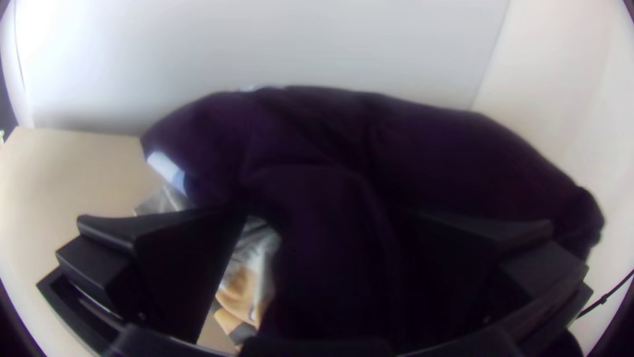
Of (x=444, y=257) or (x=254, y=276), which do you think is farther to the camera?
(x=254, y=276)

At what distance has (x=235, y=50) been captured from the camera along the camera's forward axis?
15.38 inches

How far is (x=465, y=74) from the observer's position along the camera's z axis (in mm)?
448

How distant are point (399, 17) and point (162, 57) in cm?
49.7

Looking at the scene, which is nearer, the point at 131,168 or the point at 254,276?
the point at 254,276

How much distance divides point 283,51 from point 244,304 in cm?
41.3

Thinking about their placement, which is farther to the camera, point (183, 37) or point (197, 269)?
point (183, 37)

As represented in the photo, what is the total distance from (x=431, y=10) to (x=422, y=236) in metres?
0.459

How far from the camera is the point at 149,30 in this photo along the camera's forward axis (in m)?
0.329

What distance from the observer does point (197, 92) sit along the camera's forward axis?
1.443 feet

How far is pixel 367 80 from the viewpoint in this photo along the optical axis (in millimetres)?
456

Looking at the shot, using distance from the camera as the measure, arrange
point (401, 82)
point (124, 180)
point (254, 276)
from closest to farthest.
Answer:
point (254, 276)
point (124, 180)
point (401, 82)

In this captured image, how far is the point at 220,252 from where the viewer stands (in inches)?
3.09

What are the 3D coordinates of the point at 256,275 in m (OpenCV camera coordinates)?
(-0.028, 0.057, 0.091)

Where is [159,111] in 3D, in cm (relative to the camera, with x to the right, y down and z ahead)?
(-39.3, -10.0, 45.8)

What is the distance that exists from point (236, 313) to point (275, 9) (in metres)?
0.426

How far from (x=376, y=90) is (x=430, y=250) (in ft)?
1.471

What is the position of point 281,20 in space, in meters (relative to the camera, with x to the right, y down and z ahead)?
(-0.067, -0.238, 0.362)

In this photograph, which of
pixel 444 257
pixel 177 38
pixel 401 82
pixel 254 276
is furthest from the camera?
pixel 401 82

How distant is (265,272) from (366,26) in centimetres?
42.5

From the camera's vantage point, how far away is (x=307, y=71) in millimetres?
434

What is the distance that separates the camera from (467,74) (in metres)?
0.449

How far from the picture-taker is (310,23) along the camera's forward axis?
0.369 m
